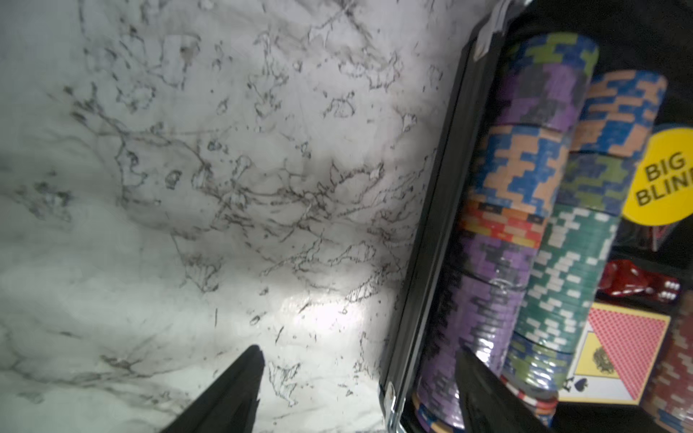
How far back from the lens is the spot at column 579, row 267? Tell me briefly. Depth: 4.4 in.
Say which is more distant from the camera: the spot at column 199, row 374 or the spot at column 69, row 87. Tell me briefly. The spot at column 199, row 374 is more distant.
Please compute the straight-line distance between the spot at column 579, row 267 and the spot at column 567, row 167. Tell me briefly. Looks like 1.7 in.
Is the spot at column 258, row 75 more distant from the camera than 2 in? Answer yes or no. Yes.
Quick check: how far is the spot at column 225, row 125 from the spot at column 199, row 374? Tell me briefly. Around 4.9 in.
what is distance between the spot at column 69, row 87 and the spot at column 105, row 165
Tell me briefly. roughly 1.2 in
